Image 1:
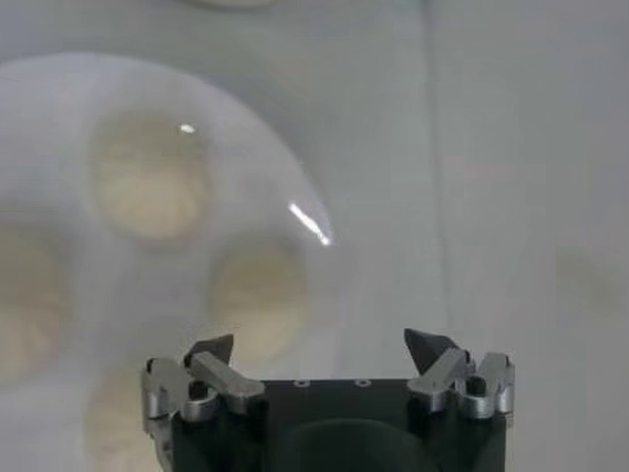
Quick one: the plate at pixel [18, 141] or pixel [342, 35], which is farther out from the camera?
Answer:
pixel [342, 35]
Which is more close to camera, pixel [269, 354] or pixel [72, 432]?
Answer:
pixel [72, 432]
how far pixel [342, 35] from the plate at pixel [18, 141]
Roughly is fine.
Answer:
about 31 cm
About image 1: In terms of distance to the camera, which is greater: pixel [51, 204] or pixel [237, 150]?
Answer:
pixel [237, 150]
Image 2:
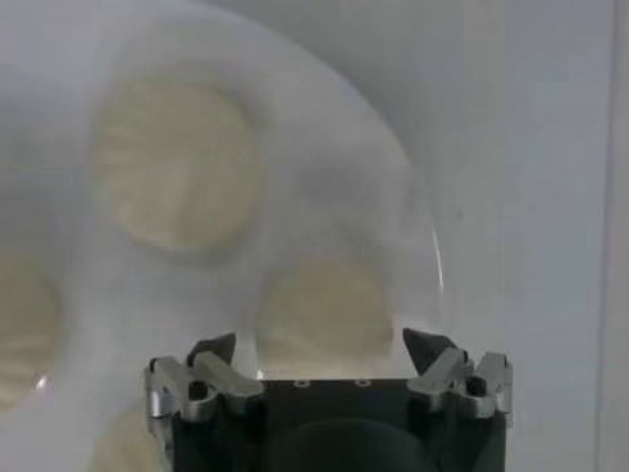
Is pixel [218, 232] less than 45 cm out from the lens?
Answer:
yes
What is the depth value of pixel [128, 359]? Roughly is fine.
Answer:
about 21 cm
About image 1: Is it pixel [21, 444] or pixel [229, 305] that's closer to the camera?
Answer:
pixel [21, 444]
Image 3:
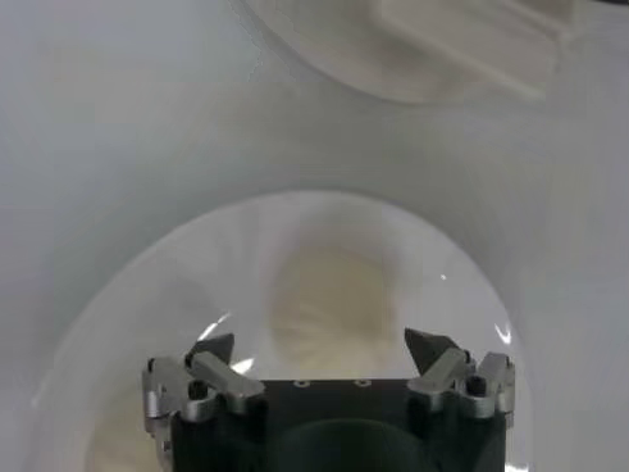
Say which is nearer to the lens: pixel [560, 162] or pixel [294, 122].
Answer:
pixel [294, 122]
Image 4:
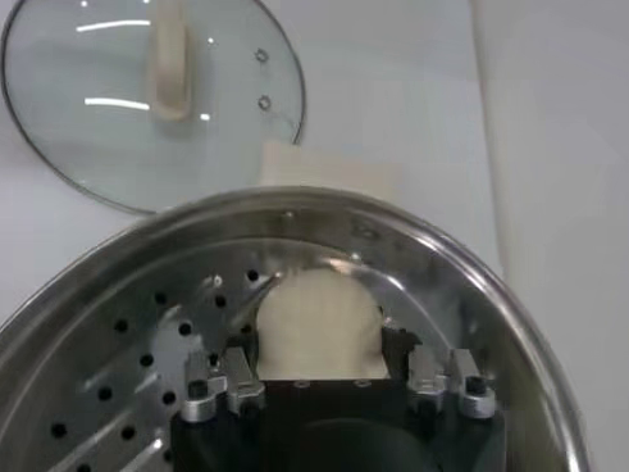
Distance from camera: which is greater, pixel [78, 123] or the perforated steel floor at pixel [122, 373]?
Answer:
pixel [78, 123]
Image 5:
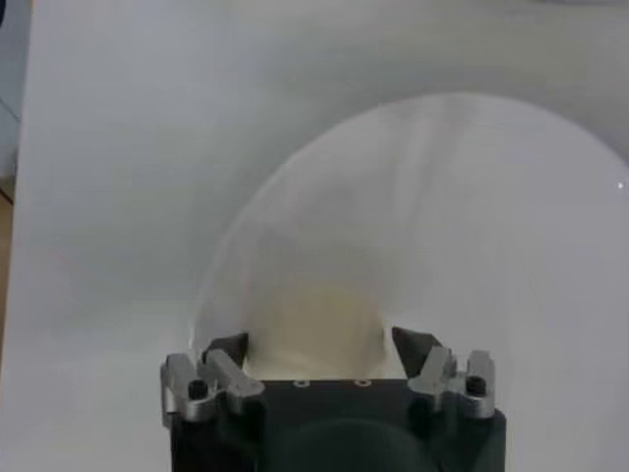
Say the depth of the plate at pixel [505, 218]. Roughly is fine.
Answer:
about 26 cm
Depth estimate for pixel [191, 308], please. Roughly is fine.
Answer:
about 23 cm
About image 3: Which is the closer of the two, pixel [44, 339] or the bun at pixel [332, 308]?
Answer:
pixel [44, 339]
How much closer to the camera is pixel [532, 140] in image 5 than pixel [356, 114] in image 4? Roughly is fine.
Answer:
25 cm
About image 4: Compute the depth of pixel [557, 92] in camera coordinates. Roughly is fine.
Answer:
about 48 cm
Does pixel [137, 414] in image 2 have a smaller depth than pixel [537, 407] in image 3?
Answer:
yes
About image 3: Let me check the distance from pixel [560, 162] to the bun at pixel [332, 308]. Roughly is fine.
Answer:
about 23 cm
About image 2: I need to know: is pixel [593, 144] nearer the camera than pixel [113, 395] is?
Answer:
no
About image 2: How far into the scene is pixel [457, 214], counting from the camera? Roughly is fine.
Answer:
about 29 cm
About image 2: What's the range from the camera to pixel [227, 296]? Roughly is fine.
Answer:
about 22 cm
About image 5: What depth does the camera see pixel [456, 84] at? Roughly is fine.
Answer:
about 26 cm
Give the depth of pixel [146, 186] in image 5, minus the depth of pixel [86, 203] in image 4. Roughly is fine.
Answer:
-14 cm
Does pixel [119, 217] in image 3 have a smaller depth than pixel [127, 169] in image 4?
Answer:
yes
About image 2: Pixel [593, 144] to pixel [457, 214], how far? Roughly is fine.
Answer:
about 14 cm
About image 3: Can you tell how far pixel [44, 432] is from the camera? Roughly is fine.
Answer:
about 20 cm
